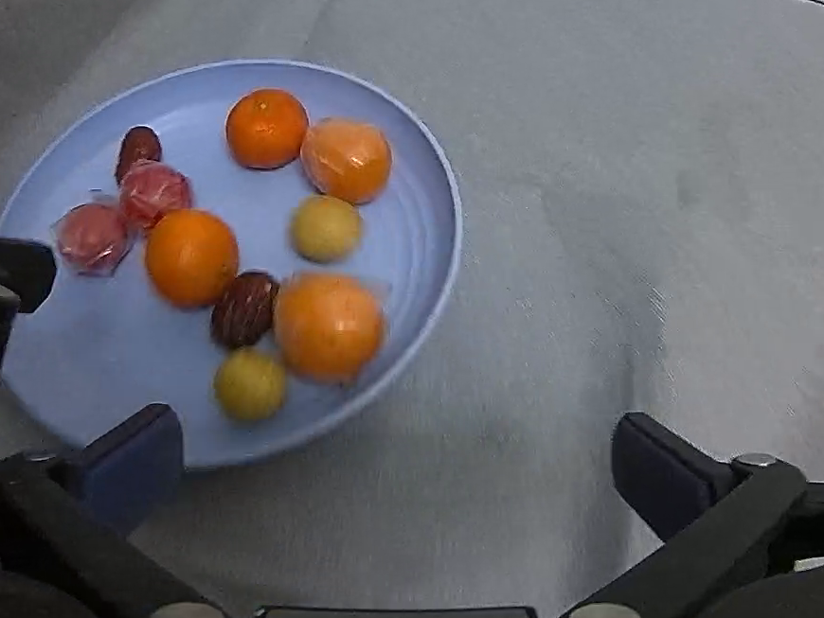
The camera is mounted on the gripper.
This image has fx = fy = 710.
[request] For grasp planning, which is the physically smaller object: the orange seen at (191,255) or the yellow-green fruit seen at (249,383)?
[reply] The yellow-green fruit.
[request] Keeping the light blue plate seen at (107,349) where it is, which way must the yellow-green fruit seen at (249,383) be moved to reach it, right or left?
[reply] Left.
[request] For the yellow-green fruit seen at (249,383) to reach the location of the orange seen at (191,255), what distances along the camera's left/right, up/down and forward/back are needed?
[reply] Left by 2.6cm, then up by 4.4cm, then forward by 2.0cm.
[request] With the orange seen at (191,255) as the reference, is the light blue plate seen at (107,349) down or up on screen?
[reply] Down.
